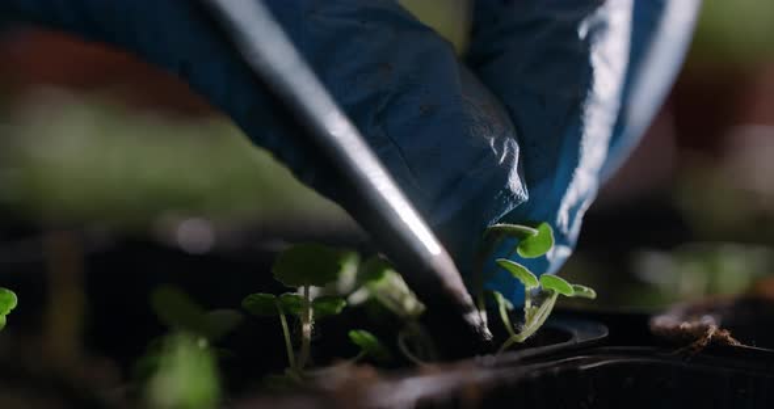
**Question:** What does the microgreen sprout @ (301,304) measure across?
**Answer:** around 0.6 inches

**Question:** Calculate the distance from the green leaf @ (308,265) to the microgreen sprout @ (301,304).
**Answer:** around 0.3 inches

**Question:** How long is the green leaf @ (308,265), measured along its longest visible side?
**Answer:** around 0.5 inches

